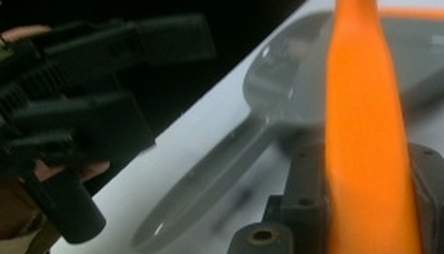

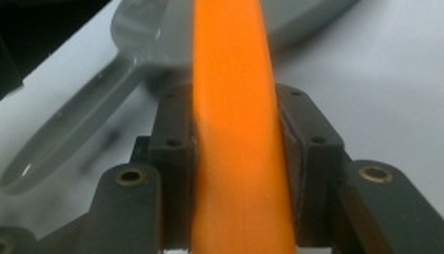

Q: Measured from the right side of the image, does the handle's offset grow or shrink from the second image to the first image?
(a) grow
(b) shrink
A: (b) shrink
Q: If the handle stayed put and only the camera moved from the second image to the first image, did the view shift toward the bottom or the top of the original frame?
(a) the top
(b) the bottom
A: (a) the top
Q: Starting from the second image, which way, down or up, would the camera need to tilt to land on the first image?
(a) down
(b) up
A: (b) up
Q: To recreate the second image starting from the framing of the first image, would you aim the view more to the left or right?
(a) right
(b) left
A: (a) right
